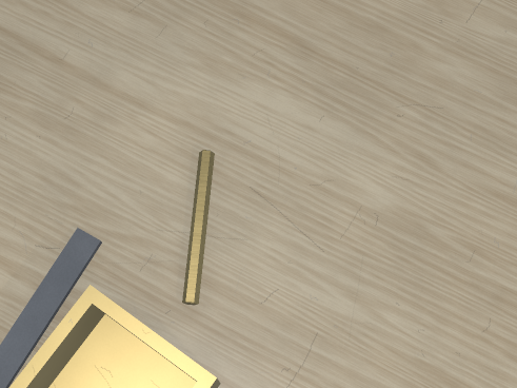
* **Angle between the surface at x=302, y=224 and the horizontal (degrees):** 0°
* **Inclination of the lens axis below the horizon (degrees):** 72°
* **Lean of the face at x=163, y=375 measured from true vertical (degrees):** 90°
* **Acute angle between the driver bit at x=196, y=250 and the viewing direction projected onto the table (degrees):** 4°
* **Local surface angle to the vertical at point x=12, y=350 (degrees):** 90°
